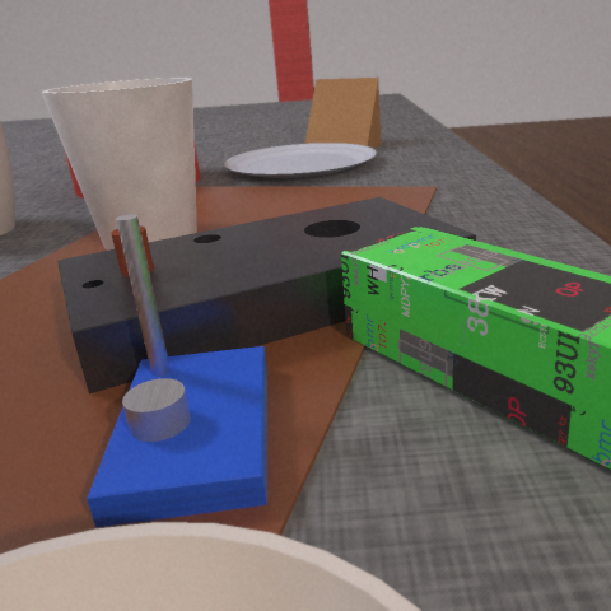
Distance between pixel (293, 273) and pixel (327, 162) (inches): 14.1
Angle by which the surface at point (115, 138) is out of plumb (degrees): 8
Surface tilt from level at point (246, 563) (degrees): 79
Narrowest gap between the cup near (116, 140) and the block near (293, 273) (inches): 2.4
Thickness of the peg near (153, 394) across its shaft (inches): 0.7
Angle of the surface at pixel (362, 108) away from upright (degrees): 31
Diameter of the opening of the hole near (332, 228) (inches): 1.1
